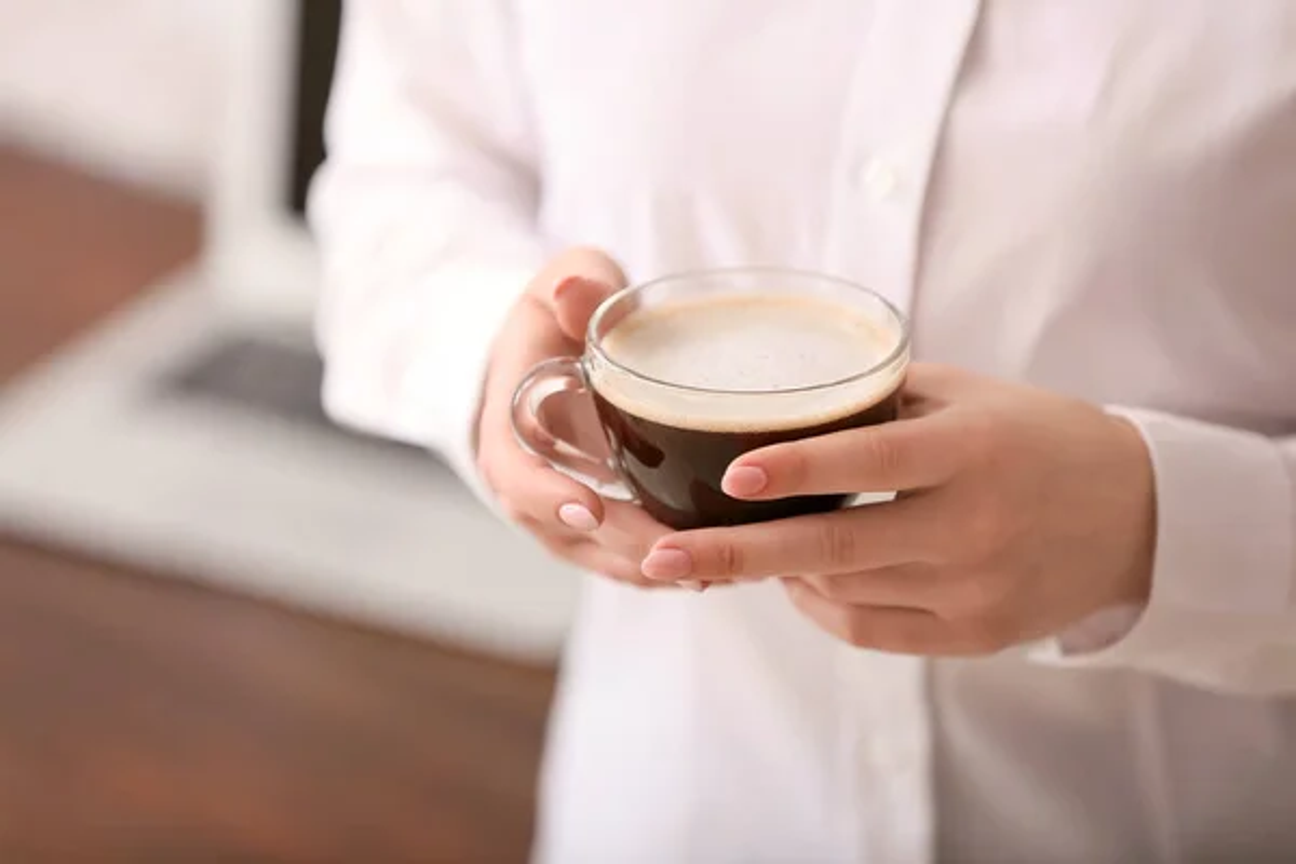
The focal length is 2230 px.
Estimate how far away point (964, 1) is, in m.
0.67
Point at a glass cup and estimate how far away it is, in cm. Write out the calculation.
Location: (703, 415)
Edges: (521, 441), (906, 333)
Span in the image = √((906 − 521)² + (441 − 333)²) = 400 px
Actual span ≈ 11.3 cm
Distance = focal length × actual span ÷ span in the image = 2230 × 11.3 ÷ 400 = 63.0 cm
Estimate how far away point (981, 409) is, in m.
0.61
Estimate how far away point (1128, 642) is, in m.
0.67
